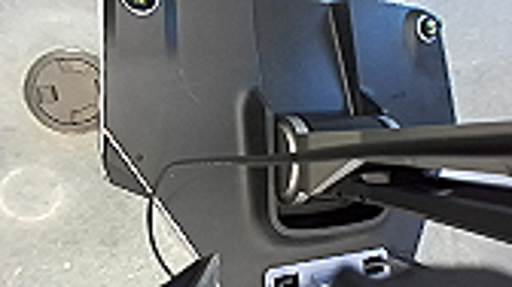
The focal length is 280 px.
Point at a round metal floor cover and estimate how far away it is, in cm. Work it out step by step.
Position in the image: (62, 77)
Endpoints: (62, 50), (62, 129)
Apparent size = 129 − 50 = 79 px
Actual size ≈ 18.3 cm
Distance = focal length × actual size / apparent size = 280 × 18.3 / 79 = 64.9 cm
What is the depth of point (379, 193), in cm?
26.0
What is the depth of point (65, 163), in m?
0.644
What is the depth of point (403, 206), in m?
0.230
